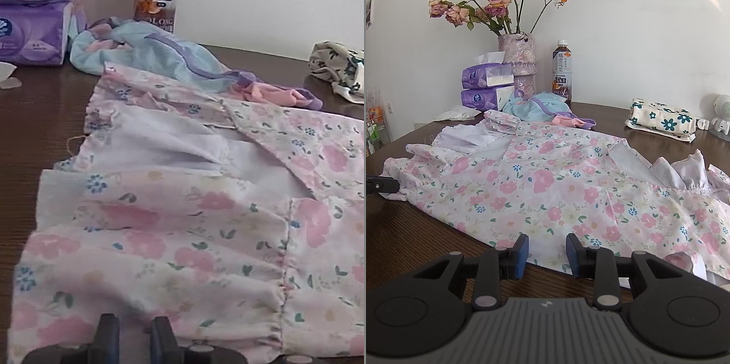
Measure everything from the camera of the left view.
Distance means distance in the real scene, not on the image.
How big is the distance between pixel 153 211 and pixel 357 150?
0.785ft

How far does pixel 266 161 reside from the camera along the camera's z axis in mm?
326

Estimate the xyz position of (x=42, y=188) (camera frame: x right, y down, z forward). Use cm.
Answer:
(-7.4, 0.3, 23.1)

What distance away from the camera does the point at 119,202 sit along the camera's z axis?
0.208 metres

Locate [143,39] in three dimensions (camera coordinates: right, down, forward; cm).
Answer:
(-4.2, -16.5, 50.2)

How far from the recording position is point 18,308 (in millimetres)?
150

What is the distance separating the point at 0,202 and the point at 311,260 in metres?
0.173

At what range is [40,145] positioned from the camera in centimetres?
31.0

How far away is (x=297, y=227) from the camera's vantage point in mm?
232

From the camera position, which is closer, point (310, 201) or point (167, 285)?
point (167, 285)

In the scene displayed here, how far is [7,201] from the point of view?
0.244 m

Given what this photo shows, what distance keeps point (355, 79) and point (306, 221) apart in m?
0.368

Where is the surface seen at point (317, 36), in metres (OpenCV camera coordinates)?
(0.238, -0.254, 0.732)

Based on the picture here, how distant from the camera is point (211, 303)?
0.181 m

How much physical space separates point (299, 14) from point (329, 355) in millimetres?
660

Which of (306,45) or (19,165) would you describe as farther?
(306,45)

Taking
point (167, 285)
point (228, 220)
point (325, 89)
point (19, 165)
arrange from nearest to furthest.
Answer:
point (167, 285)
point (228, 220)
point (19, 165)
point (325, 89)

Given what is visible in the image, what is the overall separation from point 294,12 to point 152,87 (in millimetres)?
454

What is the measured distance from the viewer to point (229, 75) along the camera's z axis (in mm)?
495

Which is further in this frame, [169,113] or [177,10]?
[177,10]

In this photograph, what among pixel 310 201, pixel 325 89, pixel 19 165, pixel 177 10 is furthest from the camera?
pixel 177 10

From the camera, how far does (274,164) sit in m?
0.323

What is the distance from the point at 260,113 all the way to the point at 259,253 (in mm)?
196
